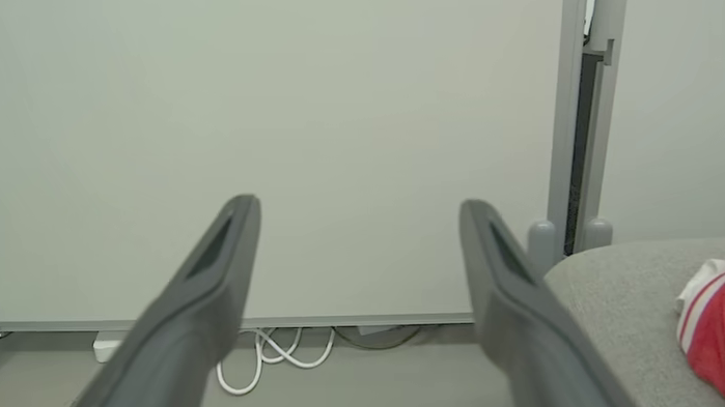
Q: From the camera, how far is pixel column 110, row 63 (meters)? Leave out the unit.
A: 0.690
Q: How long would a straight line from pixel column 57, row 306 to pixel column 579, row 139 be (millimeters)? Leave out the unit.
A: 888
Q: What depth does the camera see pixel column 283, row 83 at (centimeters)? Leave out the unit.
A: 68.9
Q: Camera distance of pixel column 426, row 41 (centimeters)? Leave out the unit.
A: 65.7
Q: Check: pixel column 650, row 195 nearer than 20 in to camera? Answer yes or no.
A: No
